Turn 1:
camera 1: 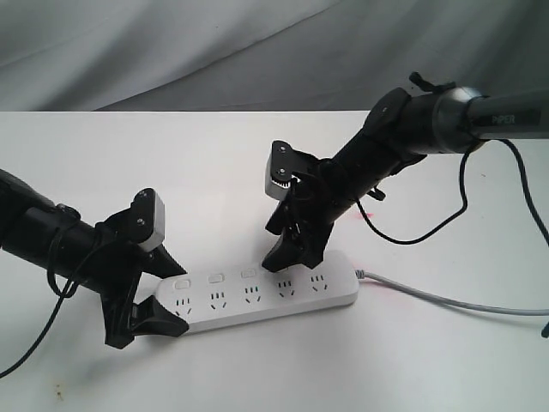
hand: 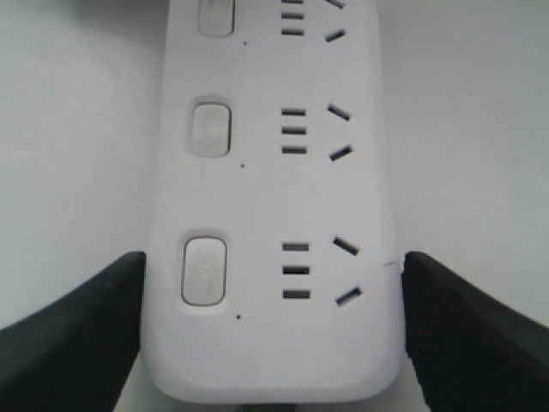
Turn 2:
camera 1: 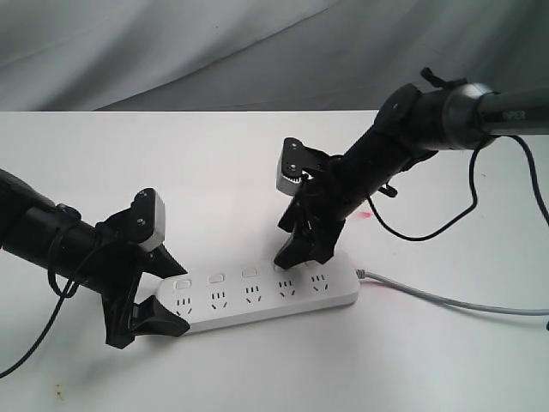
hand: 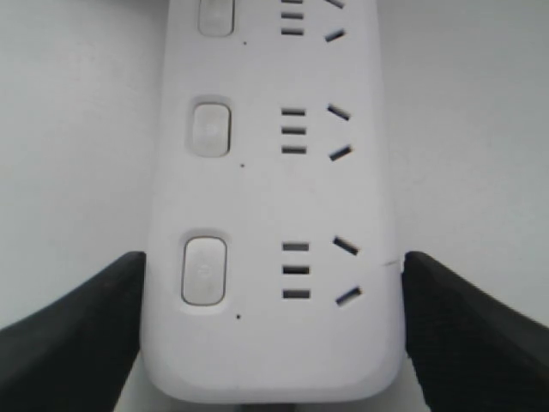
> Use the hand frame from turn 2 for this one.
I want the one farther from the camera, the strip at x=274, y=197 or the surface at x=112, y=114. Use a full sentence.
Between the strip at x=274, y=197 and the surface at x=112, y=114, the more distant from the lens is the surface at x=112, y=114.
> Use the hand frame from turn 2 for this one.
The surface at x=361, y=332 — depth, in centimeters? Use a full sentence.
The depth at the surface at x=361, y=332 is 11.1 centimeters.
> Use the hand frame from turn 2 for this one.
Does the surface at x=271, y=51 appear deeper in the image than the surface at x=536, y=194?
No.
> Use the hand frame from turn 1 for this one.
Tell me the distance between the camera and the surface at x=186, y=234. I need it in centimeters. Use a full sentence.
Looking through the camera, the surface at x=186, y=234 is about 11.6 centimeters away.
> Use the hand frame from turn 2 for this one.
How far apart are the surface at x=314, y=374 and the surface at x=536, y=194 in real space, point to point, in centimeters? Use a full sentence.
Going straight from the surface at x=314, y=374 to the surface at x=536, y=194 covers 10.8 centimeters.
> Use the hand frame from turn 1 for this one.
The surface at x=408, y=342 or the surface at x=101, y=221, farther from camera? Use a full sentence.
Between the surface at x=408, y=342 and the surface at x=101, y=221, the greater distance from the camera belongs to the surface at x=101, y=221.
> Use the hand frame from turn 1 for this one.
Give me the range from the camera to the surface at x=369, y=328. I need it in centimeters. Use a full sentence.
The distance between the camera and the surface at x=369, y=328 comes out to 11.2 centimeters.
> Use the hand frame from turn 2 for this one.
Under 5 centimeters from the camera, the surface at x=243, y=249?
No.
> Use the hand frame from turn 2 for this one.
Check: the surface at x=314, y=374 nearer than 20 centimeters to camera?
Yes.
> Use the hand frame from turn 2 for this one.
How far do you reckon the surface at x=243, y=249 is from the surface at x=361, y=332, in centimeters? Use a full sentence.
The distance separating the surface at x=243, y=249 and the surface at x=361, y=332 is roughly 3.7 centimeters.
